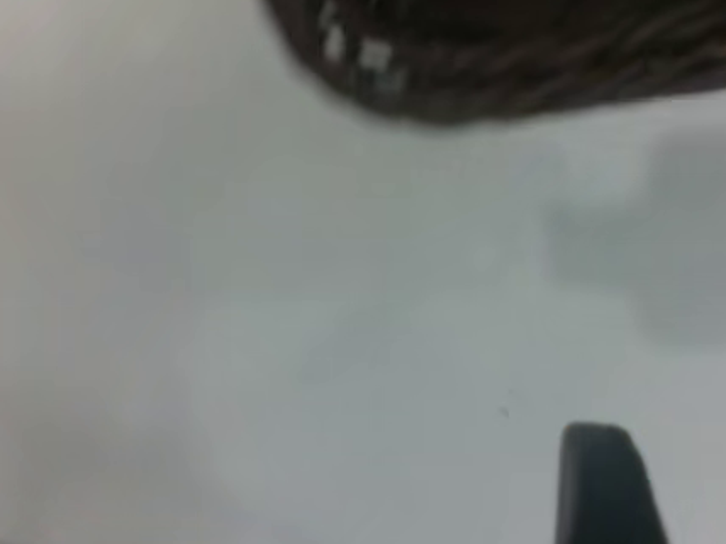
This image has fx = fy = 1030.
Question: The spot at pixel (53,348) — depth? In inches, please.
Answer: approx. 13.2 in

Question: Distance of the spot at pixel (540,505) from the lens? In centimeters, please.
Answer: approx. 29.9 cm

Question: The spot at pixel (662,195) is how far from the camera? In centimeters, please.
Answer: approx. 26.9 cm

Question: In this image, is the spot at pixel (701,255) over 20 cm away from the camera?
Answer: yes

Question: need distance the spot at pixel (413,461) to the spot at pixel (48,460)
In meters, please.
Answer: approx. 0.124 m

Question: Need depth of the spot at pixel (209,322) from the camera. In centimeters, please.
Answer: approx. 31.6 cm

